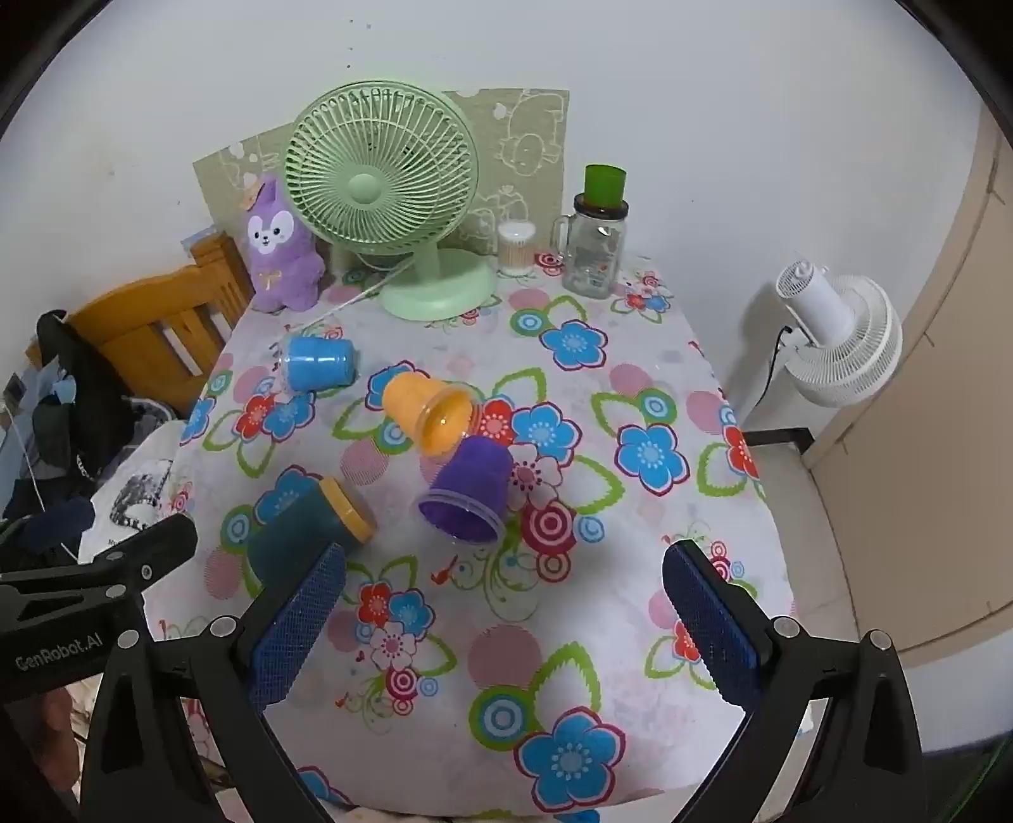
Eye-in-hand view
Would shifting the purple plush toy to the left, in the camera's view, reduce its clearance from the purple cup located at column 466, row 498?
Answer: no
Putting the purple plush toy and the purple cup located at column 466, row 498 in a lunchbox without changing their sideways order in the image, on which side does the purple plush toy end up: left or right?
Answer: left
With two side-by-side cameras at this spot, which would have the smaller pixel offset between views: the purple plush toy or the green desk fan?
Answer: the purple plush toy
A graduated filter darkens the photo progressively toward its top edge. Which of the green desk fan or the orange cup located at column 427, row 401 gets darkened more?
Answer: the green desk fan
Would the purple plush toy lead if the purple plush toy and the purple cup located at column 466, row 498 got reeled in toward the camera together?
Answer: no
